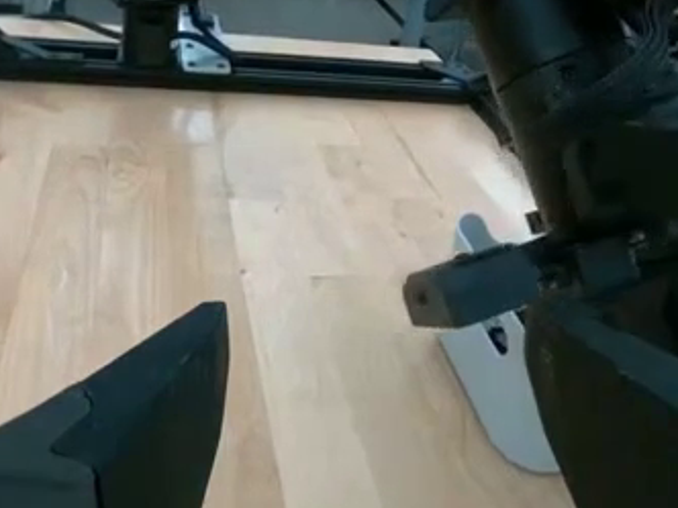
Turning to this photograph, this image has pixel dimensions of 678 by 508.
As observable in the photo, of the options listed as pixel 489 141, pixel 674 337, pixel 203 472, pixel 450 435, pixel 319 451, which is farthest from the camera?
pixel 489 141

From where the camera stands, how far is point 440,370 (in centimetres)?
40.1

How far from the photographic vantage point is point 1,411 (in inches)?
12.73

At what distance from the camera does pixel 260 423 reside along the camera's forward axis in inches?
13.63

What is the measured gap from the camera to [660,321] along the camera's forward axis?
0.842 feet

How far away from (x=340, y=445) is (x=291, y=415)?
0.101 ft

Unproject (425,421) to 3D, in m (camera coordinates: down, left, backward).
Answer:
(0.091, -0.047, -0.368)

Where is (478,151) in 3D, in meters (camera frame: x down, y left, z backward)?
(-0.102, -0.138, -0.653)

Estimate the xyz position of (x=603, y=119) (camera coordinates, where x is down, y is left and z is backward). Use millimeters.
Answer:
(-49, -95, -238)

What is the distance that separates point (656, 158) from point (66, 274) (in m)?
0.34

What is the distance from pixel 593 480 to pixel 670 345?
0.20 m

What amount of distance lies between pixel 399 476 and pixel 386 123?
0.41 m

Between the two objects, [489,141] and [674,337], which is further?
[489,141]

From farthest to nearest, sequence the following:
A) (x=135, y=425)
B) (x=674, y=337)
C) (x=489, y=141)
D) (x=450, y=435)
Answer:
1. (x=489, y=141)
2. (x=450, y=435)
3. (x=674, y=337)
4. (x=135, y=425)

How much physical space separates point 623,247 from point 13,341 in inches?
12.25

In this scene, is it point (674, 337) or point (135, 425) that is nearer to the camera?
point (135, 425)

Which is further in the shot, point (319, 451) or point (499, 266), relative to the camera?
point (319, 451)

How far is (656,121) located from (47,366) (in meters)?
0.31

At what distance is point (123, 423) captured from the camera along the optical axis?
2.54 inches

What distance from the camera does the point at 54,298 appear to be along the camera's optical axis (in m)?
0.39

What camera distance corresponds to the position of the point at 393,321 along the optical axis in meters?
0.43

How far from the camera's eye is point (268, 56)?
72.1 cm

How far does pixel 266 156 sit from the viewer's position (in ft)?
1.88
